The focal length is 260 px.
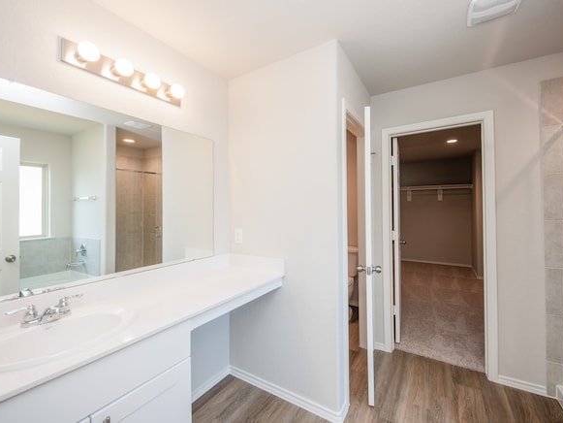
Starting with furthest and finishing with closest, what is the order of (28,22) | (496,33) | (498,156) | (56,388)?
(498,156)
(496,33)
(28,22)
(56,388)

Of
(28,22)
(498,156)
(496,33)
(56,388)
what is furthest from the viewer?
(498,156)

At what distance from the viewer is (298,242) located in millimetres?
1806

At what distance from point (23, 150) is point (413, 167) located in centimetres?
668

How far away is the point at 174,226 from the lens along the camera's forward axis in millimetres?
1810

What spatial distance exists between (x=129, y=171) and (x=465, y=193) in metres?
6.32

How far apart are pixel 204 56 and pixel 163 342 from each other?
179cm

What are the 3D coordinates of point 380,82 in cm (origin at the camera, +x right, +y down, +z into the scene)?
(85, -111, 226)

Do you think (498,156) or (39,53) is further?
(498,156)

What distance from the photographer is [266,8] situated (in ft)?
4.59

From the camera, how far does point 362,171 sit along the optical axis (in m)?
2.31

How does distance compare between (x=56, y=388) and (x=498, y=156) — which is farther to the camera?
(x=498, y=156)

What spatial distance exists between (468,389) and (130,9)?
3.27 metres

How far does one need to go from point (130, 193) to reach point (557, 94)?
115 inches

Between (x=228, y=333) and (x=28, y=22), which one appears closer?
(x=28, y=22)

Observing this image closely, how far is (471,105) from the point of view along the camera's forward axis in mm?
2092

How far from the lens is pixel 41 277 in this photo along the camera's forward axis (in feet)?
3.92

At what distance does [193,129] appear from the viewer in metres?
1.89

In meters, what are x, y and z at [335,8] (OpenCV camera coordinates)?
(0.29, -1.09, 1.40)

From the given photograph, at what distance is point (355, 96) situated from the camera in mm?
2041

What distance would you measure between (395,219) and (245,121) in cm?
165

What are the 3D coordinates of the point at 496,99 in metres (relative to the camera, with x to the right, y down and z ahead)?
(1.65, -0.86, 2.00)

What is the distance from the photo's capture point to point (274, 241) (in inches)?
75.5
